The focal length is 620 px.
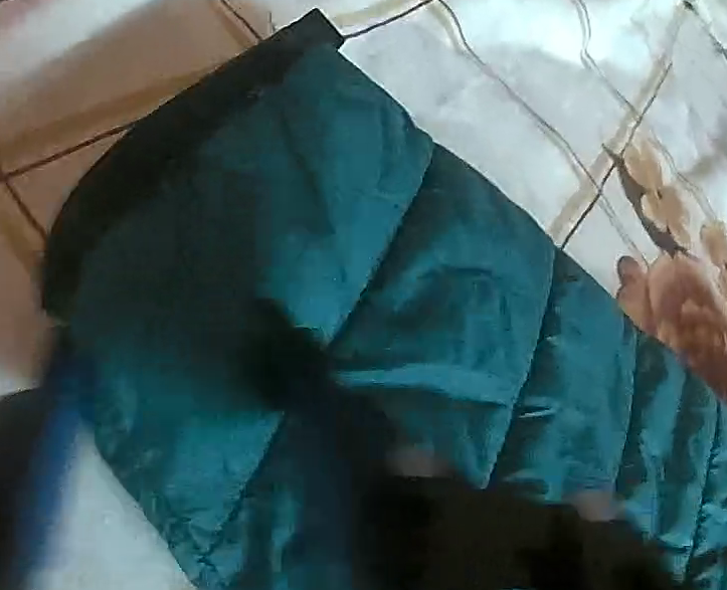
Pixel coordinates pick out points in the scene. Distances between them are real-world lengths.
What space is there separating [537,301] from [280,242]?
7.1 centimetres

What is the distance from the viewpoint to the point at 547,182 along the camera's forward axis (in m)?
0.224

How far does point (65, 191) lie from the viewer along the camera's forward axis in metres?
0.125

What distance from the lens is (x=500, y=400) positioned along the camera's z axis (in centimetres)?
13.7

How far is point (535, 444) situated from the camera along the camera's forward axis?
138 mm

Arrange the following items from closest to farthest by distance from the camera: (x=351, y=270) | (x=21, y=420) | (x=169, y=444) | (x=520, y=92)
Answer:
(x=21, y=420), (x=169, y=444), (x=351, y=270), (x=520, y=92)

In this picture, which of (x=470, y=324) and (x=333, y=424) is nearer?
(x=333, y=424)

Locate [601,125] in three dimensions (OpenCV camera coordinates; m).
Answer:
(0.116, -0.073, 0.270)

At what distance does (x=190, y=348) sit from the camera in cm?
10.3

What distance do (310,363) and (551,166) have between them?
0.161 meters

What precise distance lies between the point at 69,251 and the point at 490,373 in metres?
0.092

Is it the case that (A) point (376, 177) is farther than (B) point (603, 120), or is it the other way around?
(B) point (603, 120)

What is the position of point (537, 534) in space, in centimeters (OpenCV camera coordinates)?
(2.5, 3.2, 7.6)

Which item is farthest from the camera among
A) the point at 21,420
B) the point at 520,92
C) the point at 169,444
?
the point at 520,92

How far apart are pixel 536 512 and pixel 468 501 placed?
0.010 m

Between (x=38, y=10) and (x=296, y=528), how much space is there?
142 mm

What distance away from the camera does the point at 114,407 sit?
10.1 cm

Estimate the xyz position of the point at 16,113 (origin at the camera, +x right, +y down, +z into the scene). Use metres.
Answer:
(-0.080, -0.042, 0.124)

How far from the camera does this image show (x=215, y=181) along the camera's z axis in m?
0.115

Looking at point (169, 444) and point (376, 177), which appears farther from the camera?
point (376, 177)

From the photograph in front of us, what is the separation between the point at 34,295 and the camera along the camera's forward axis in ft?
0.372

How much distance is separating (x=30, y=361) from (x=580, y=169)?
21.4 centimetres

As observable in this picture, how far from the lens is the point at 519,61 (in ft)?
0.822
